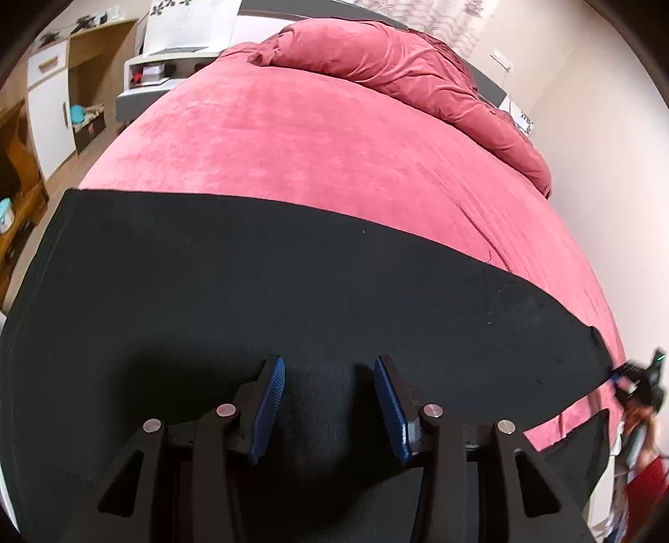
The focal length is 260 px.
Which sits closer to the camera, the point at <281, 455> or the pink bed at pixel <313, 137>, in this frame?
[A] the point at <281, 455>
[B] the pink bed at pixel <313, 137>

A

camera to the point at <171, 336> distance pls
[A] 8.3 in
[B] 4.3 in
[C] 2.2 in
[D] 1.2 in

B

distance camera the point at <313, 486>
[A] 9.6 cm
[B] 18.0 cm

A

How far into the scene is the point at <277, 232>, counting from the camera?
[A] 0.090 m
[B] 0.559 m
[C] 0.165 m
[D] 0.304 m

C

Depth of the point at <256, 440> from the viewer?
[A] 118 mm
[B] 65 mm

B

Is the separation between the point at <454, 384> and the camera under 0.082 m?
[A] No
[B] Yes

A

